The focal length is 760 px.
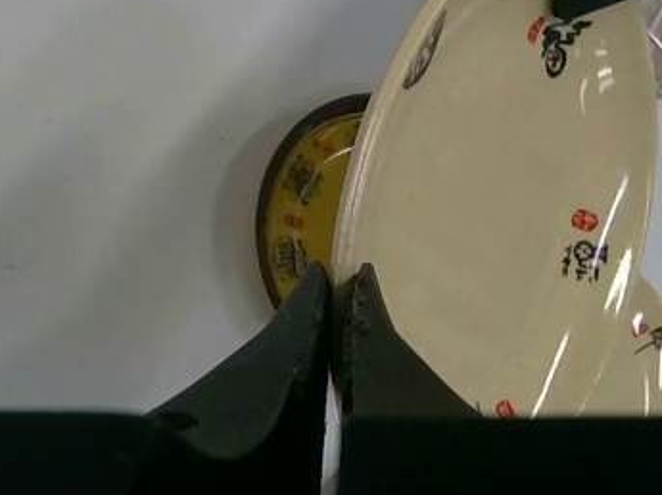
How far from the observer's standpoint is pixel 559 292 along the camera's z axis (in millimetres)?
217

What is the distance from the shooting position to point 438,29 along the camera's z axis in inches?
6.18

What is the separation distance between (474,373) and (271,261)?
0.170 metres

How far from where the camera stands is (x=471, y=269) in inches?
7.39

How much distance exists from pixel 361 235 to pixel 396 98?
0.091 feet

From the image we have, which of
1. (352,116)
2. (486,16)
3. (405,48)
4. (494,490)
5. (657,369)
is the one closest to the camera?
(494,490)

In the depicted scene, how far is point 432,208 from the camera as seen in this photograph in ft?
0.570

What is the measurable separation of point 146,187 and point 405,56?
21.4 cm

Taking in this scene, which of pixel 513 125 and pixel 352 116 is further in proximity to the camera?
pixel 352 116

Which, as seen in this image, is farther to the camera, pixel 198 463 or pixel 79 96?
pixel 79 96

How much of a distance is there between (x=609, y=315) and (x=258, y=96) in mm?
210

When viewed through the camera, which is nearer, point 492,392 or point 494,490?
point 494,490

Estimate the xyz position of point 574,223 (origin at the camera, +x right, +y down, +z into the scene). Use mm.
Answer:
(72, -7, 218)

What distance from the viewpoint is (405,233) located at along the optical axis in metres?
0.167

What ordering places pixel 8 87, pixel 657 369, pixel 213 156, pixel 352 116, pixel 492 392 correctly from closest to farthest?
pixel 492 392 → pixel 8 87 → pixel 213 156 → pixel 352 116 → pixel 657 369

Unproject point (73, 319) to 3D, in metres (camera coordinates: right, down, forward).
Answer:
(-0.104, 0.029, 0.315)

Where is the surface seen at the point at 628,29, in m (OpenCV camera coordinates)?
(0.086, -0.063, 0.209)

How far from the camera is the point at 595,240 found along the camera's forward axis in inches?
8.75

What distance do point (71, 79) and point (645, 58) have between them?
23.7 centimetres

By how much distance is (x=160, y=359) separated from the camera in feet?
1.077

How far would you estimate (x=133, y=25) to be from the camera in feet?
1.135

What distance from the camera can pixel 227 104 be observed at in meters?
0.361

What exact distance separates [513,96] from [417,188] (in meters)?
0.044
